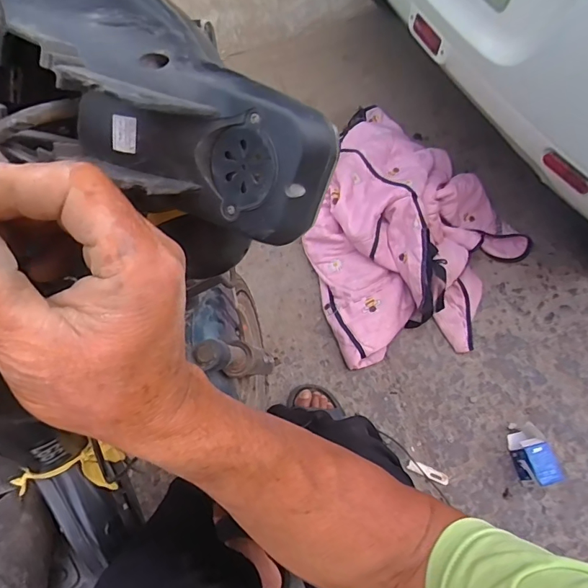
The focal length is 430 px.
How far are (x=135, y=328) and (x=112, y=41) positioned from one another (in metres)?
0.122

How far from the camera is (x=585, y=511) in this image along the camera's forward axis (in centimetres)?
86.6

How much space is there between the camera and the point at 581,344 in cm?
101.5

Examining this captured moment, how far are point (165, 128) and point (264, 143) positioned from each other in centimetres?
4.5

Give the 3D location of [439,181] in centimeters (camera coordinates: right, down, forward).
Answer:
(34.4, -26.4, 101.4)

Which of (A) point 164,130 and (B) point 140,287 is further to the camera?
(A) point 164,130

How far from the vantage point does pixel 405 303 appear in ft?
3.130

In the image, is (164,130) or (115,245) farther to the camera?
(164,130)

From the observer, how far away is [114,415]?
172 millimetres

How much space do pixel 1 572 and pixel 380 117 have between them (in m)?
1.210

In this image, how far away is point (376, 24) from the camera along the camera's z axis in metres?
1.334

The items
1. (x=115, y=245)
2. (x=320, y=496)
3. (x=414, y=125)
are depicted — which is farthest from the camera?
(x=414, y=125)

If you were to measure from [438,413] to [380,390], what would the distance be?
5.10 inches

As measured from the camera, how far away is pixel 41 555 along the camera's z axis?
1.493 feet

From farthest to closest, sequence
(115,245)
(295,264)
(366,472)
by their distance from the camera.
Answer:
1. (295,264)
2. (366,472)
3. (115,245)

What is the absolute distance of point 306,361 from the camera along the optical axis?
0.956 metres

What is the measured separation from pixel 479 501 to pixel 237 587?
629 mm

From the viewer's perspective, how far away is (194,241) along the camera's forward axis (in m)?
0.281

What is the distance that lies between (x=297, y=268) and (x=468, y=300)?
0.405 metres

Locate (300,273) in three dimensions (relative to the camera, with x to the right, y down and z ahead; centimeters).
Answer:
(1.5, -5.0, 104.4)

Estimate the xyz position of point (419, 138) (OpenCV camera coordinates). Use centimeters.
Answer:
(34.5, -42.9, 118.7)

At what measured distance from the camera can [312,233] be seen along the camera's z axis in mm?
988
